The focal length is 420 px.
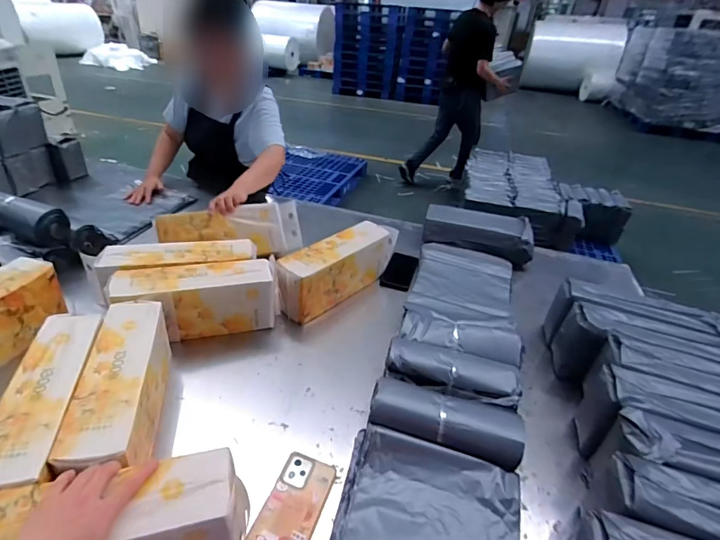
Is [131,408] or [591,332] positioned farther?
[591,332]

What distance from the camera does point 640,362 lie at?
0.734 metres

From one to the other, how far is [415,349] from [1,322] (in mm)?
756

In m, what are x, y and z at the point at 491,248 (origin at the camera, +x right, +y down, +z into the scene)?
(0.382, -0.062, 1.244)

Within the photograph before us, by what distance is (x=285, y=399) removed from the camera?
749mm

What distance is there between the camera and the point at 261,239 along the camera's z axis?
1036mm

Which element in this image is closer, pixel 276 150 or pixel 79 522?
pixel 79 522

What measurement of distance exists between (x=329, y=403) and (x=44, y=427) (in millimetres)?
428

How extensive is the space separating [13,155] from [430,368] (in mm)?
1428

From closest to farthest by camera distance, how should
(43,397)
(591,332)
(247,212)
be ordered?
(43,397) < (591,332) < (247,212)

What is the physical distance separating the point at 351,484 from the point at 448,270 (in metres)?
0.661

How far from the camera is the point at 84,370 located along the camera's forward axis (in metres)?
0.589

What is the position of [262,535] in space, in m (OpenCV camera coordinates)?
(-0.130, 0.352, 0.543)

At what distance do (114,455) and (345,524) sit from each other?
31.3 cm

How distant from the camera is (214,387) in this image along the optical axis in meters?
0.745

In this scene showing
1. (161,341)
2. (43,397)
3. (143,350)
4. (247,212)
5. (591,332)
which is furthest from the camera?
(247,212)

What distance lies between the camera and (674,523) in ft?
1.660

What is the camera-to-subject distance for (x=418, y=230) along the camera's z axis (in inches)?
53.36

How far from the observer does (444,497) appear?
61.9cm

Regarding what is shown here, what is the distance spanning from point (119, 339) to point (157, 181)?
878 millimetres

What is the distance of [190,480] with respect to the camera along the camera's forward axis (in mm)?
472

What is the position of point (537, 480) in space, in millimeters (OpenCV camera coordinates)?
(284, 339, 686)

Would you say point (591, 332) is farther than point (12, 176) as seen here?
No
